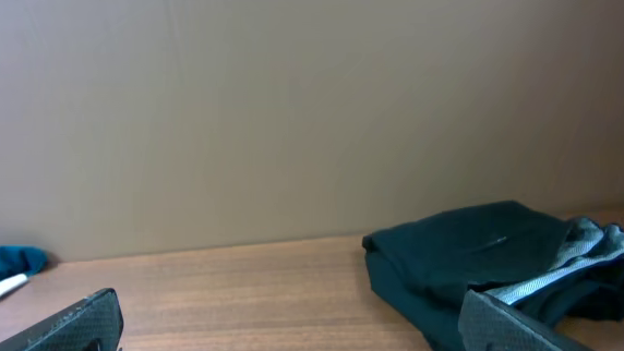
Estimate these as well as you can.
Prompt: Pixel (x=591, y=144) is how far from pixel (x=385, y=35) (millimetres)?
Response: 371 mm

Prompt: Pixel (x=616, y=265) is how far from pixel (x=127, y=81) (millimetres)?
Response: 682 mm

Prompt: Pixel (x=471, y=19) is how far from pixel (x=295, y=169) (millimetres)?
Response: 342 mm

Prompt: quick check: pixel (x=522, y=113) or pixel (x=616, y=265) closer to cam?
Response: pixel (x=616, y=265)

Prompt: how much behind pixel (x=385, y=35) is pixel (x=295, y=169)
Use millimetres.
Response: 85 mm

Prompt: distance camera pixel (x=471, y=19)
Use millimetres.
Response: 502 mm

